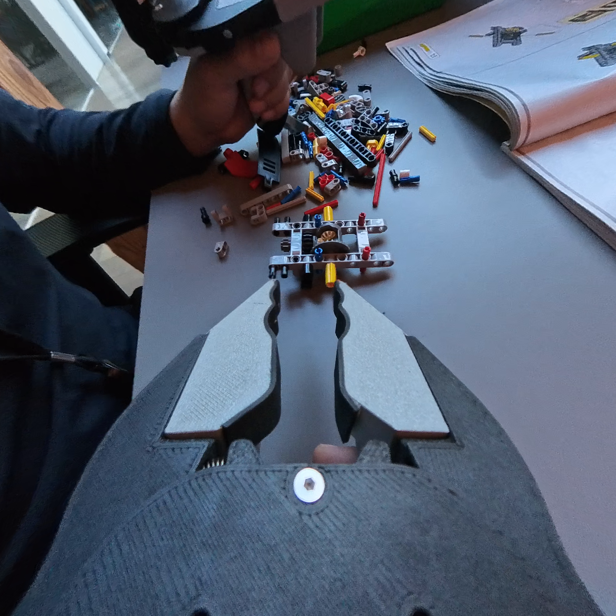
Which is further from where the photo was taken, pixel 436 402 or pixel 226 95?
pixel 226 95

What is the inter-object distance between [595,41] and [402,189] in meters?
0.195

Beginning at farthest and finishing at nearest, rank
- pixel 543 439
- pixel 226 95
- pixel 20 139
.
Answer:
1. pixel 20 139
2. pixel 226 95
3. pixel 543 439

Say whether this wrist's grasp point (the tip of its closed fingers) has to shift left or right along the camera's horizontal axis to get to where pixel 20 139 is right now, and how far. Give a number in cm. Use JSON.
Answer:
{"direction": "left", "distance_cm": 30.4}

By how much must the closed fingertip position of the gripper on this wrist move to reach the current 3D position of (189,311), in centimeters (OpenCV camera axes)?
(-9.9, 1.7, 6.4)

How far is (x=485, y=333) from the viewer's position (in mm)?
152

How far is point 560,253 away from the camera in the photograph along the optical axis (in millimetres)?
162

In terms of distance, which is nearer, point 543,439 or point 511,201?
point 543,439

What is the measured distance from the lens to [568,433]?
0.403 ft

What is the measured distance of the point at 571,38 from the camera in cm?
23.2

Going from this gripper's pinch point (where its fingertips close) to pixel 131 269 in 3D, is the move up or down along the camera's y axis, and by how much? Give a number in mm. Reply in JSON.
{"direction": "up", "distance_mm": 190}

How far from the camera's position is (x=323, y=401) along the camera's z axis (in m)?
0.157

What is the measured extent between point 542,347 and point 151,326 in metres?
0.273

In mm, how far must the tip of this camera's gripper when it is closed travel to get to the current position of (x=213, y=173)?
237

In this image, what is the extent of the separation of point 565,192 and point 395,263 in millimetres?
118

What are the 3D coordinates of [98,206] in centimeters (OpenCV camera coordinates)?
(-26.9, -13.1, 33.1)

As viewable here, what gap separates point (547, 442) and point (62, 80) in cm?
539.1

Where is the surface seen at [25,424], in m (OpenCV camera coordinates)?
(-0.201, 0.083, 0.184)

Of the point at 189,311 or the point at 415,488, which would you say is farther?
the point at 189,311

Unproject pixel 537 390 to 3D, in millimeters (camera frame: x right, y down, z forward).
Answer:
(118, 43, 133)

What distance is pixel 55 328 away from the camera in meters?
0.236

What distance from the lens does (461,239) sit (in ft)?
0.604

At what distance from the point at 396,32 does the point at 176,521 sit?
1.733ft

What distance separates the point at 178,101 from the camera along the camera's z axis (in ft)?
0.813

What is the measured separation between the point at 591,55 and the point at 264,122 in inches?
10.77

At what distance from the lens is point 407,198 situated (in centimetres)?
21.4

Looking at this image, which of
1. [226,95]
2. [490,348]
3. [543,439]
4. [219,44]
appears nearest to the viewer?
[543,439]
